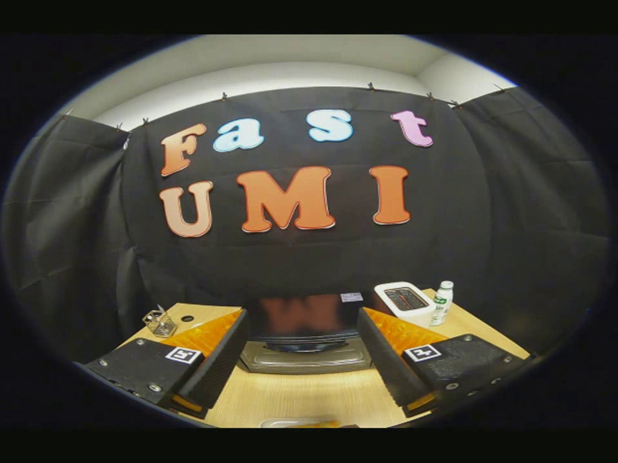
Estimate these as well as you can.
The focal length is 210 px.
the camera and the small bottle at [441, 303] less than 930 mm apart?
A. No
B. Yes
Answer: B
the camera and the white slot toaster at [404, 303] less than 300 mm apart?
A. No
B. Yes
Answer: A
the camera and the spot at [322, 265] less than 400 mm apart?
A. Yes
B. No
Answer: B
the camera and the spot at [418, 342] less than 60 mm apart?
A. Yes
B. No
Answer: B
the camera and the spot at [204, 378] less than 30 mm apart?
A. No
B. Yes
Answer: A
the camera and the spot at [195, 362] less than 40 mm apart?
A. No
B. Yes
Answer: A
